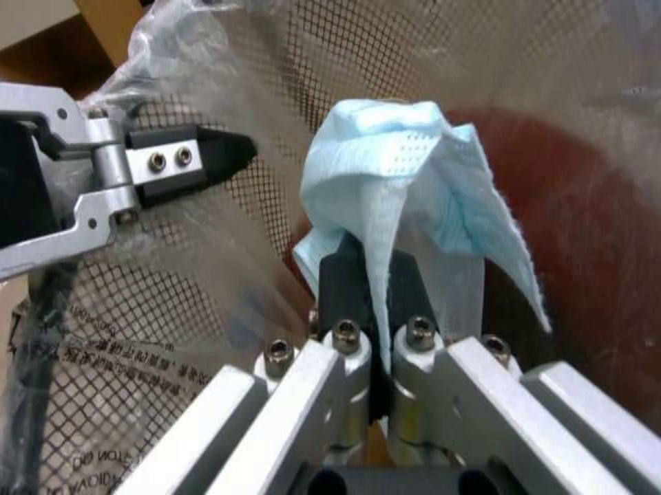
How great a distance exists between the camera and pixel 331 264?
127 mm

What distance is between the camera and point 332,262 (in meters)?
0.13

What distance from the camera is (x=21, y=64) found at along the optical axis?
1185mm

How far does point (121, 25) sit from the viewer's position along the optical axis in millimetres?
1187

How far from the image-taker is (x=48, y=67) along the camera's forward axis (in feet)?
4.18
